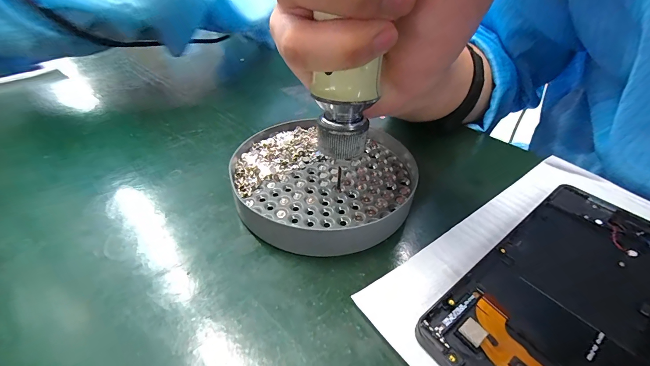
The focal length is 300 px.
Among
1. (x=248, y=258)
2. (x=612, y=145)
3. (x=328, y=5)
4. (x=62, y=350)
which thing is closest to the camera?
(x=328, y=5)

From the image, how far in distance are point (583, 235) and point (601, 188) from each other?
0.06 m

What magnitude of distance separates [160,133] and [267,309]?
7.65 inches

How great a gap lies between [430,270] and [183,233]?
0.14m

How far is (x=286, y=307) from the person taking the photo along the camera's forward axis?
135 millimetres

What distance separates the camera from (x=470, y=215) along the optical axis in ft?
0.59

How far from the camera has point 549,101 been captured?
1.058ft

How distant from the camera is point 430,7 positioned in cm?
12.0

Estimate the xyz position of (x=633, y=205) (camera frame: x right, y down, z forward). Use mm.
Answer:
(196, 14, 192)

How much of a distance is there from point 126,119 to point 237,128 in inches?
9.86

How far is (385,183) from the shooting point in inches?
7.46

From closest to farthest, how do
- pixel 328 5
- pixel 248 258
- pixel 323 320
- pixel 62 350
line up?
pixel 328 5 → pixel 323 320 → pixel 248 258 → pixel 62 350

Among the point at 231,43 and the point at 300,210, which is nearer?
the point at 300,210

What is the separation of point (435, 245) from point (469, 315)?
0.136ft

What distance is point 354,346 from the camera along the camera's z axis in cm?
12.3

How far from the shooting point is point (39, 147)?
14.52 inches

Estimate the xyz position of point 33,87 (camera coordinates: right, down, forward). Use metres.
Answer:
(-0.341, -0.111, 0.347)

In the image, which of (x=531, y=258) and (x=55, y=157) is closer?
(x=531, y=258)

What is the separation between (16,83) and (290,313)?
1.412ft

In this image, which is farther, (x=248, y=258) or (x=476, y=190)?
(x=476, y=190)

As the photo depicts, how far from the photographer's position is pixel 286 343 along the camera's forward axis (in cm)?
12.3

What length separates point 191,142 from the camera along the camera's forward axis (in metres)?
0.25

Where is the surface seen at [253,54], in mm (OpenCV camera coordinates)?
(-101, -181, 419)
